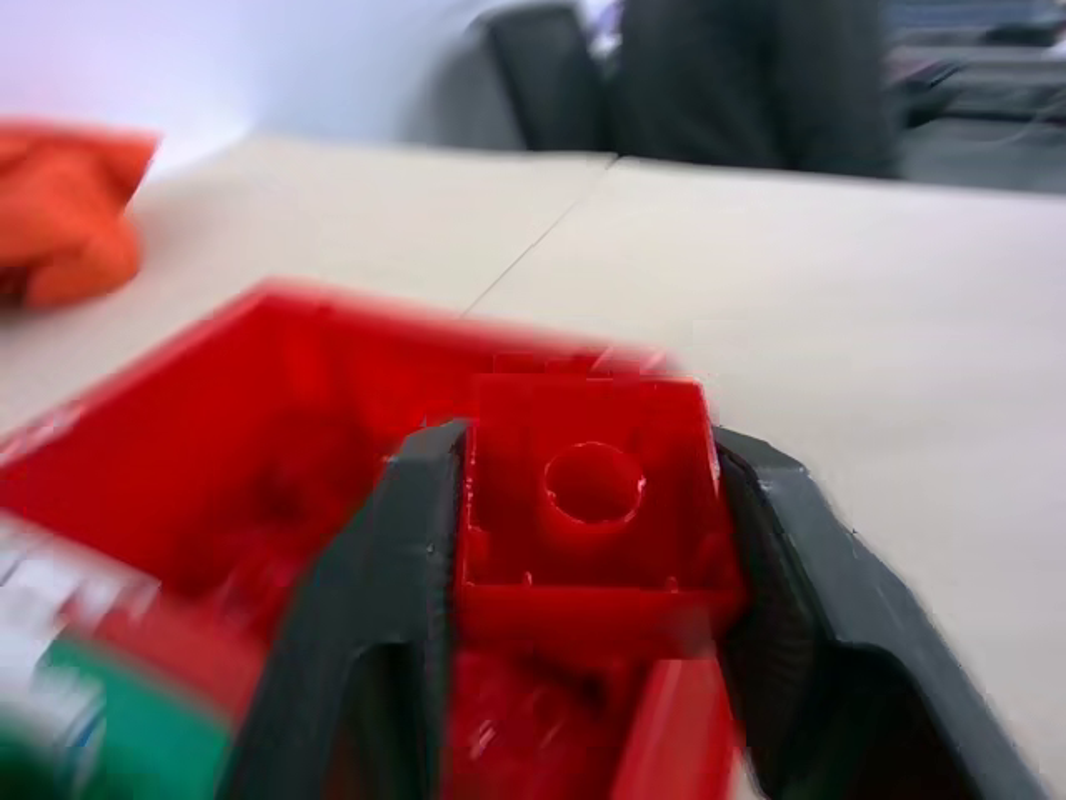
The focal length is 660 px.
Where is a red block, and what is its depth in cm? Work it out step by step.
Location: (585, 500)
Edges: (601, 379), (601, 657)
Size in pixels = 657 - 379 = 278 px
True size ≈ 3.6 cm
Depth = focal length × true size / size in pixels = 660 × 3.6 / 278 = 8.5 cm
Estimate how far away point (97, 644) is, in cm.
12.8
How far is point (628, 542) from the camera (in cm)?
8.7
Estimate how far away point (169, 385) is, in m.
0.21
